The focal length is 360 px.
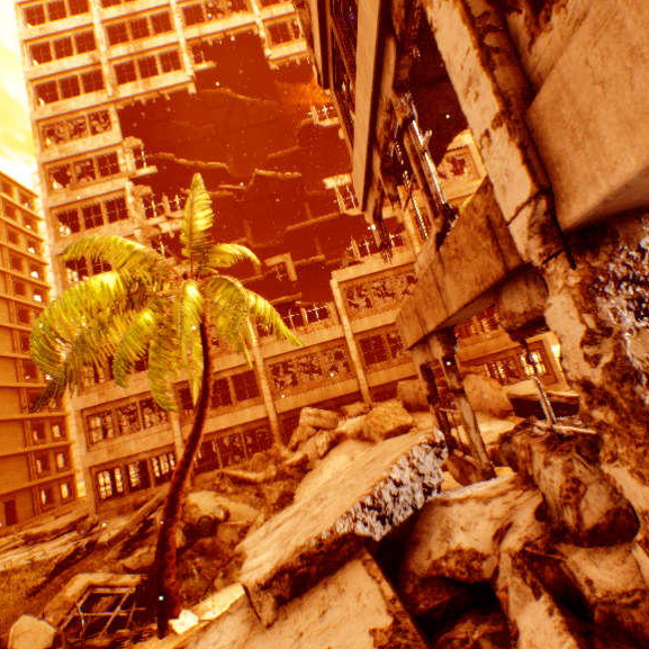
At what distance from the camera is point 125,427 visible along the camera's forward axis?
6405 centimetres

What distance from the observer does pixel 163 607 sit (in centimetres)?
625

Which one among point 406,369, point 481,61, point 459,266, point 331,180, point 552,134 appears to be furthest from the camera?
point 331,180

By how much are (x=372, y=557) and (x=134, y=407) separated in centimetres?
2485

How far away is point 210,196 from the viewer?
25334 mm

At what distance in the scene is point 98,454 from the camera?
1897 centimetres

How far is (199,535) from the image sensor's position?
33.7ft

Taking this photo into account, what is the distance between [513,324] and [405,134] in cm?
262

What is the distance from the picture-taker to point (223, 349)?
19.8 m

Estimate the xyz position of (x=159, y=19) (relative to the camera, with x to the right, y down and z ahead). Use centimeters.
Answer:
(-1105, -2045, 2531)

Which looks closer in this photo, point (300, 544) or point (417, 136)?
point (300, 544)

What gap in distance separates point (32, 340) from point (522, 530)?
7.82m

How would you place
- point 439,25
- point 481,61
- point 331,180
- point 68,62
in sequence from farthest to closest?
point 68,62
point 331,180
point 439,25
point 481,61

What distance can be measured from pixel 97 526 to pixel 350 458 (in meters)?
13.0

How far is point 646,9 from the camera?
121 cm

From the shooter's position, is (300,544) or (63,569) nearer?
(300,544)

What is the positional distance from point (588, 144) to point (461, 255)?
1.62 m

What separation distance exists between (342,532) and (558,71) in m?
3.88

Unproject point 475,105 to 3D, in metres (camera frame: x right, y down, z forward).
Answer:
(0.94, -1.35, 2.24)

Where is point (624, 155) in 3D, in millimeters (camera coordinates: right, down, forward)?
(1198, -670, 1410)

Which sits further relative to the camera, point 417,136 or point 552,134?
point 417,136

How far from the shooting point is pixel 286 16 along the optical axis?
2380 centimetres

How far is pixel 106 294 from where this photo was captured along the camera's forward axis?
7.88m
